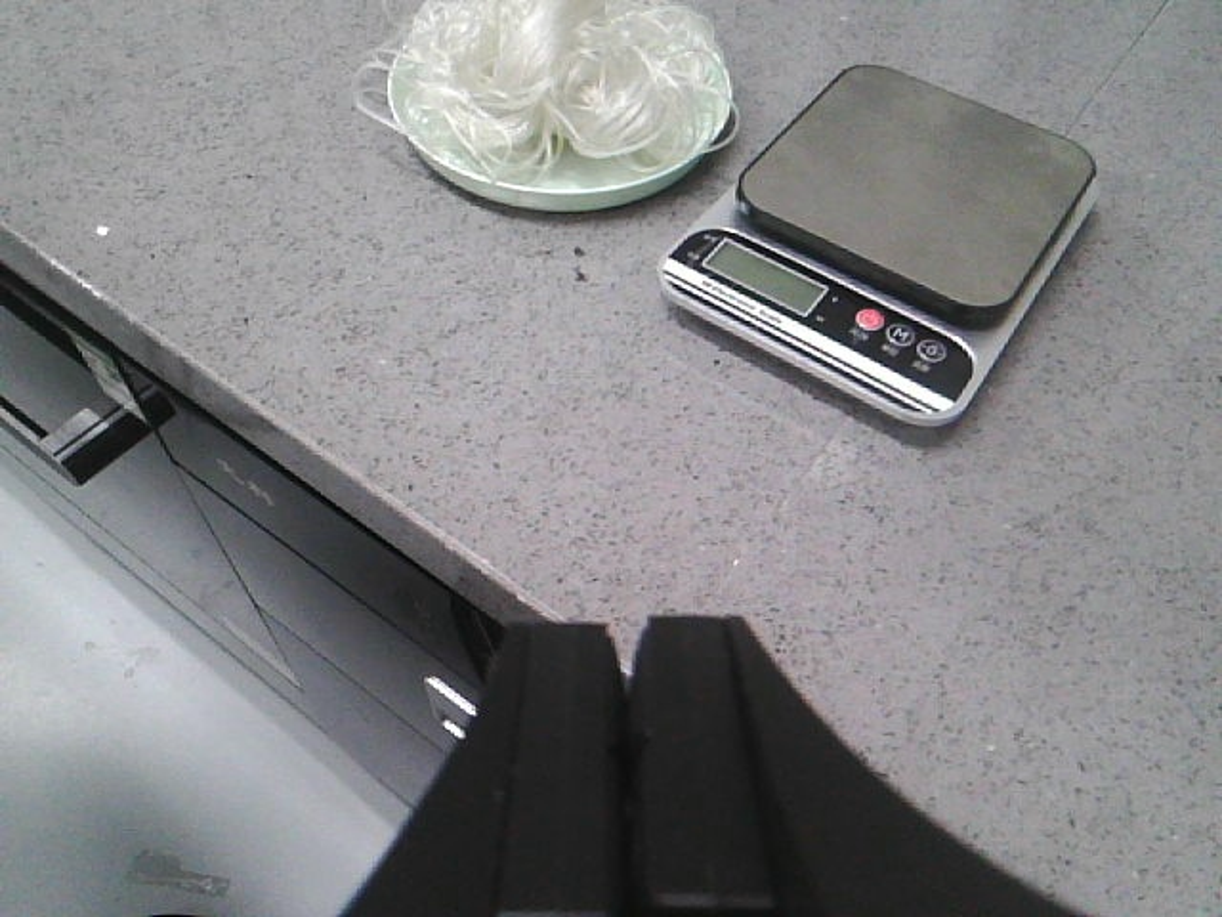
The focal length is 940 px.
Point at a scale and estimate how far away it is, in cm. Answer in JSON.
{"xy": [884, 247], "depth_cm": 41.9}
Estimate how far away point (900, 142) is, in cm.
46.4
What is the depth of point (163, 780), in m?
1.12
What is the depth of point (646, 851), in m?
0.08
